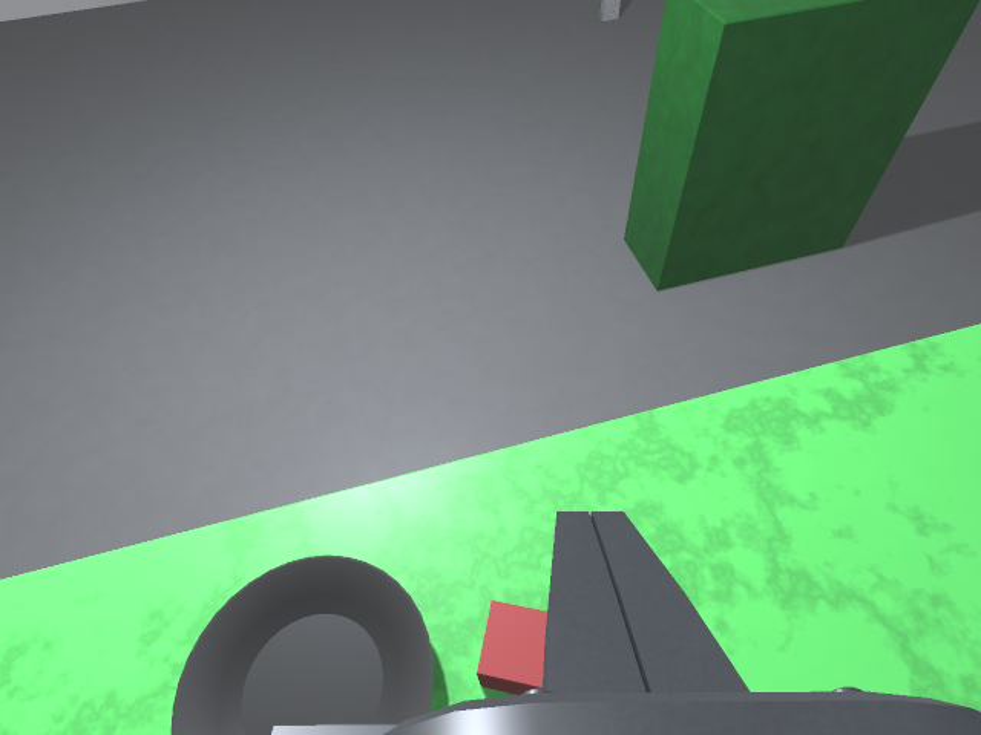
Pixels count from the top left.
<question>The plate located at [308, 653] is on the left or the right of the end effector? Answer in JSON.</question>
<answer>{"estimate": "left"}</answer>
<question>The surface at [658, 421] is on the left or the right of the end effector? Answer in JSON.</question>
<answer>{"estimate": "right"}</answer>
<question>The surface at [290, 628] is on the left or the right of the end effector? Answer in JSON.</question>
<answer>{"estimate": "left"}</answer>
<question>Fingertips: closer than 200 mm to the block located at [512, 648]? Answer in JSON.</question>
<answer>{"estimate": false}</answer>
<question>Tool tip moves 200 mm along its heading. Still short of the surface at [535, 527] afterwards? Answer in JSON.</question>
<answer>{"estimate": true}</answer>
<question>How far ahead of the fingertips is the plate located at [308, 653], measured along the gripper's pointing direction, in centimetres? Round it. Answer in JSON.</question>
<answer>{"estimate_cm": 20}</answer>
